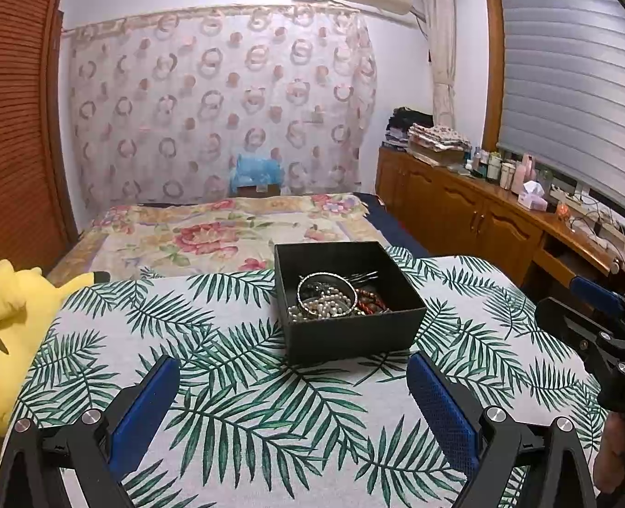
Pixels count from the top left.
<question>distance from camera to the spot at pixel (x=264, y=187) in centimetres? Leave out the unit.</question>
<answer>193</answer>
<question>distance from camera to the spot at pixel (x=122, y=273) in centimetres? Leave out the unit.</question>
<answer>80</answer>
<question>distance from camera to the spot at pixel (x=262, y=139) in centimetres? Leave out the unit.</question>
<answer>196</answer>
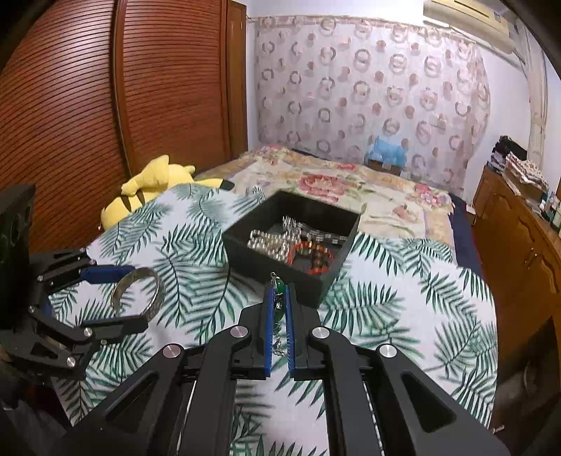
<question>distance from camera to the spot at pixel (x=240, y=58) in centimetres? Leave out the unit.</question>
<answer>163</answer>
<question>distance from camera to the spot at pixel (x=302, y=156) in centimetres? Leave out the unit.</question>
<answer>142</answer>
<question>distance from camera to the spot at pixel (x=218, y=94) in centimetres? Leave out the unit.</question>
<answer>110</answer>
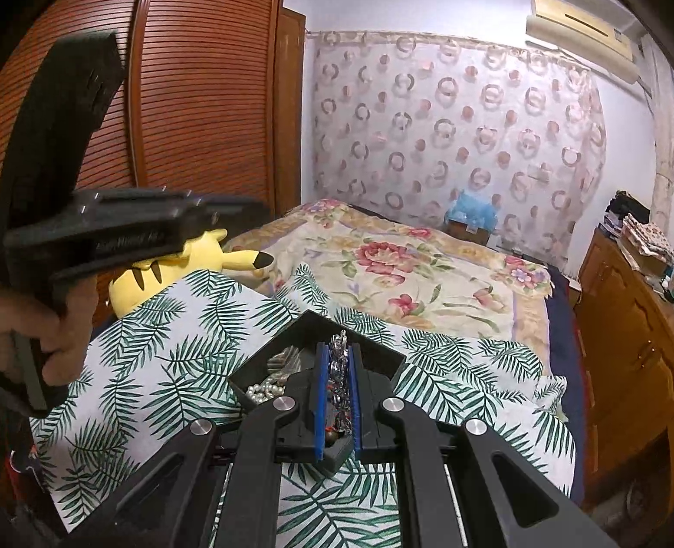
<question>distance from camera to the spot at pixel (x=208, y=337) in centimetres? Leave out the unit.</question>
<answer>34</answer>
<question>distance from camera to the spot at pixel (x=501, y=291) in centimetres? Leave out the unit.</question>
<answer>94</answer>
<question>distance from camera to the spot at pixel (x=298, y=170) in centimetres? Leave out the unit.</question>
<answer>230</answer>
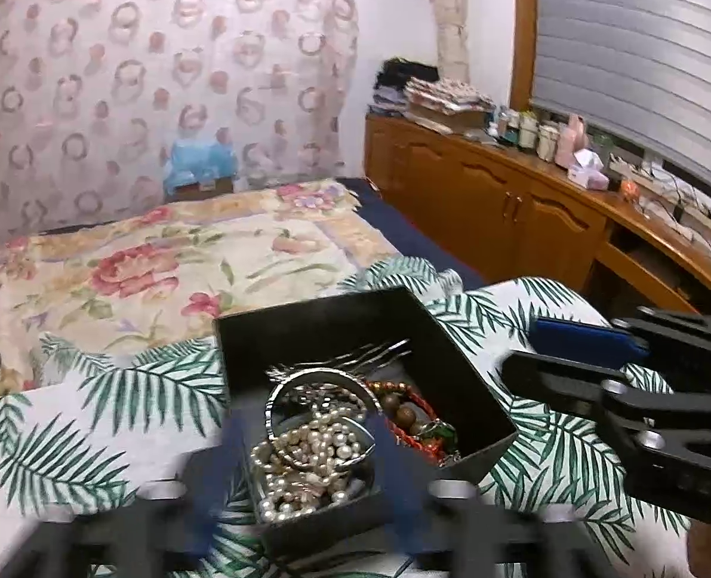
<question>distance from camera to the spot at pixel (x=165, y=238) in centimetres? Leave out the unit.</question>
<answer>102</answer>
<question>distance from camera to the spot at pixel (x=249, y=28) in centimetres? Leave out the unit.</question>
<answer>150</answer>
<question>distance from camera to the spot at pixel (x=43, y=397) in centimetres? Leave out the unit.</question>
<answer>19</answer>
